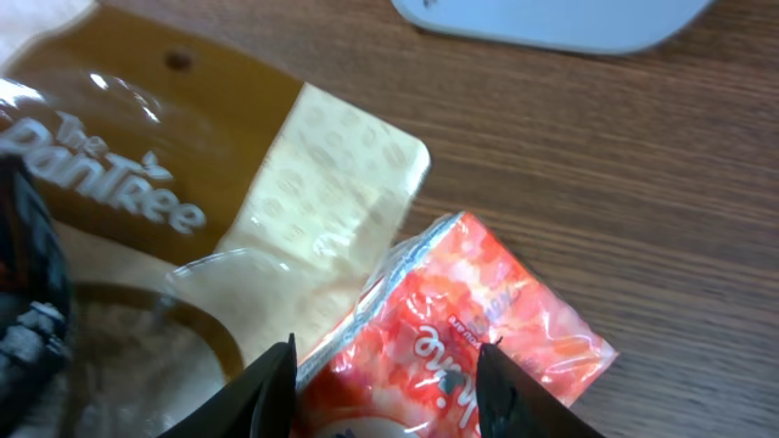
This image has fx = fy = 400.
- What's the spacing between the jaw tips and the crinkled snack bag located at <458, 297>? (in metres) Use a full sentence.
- The distance from the fingertips to the crinkled snack bag located at <458, 297> is 0.024 metres.
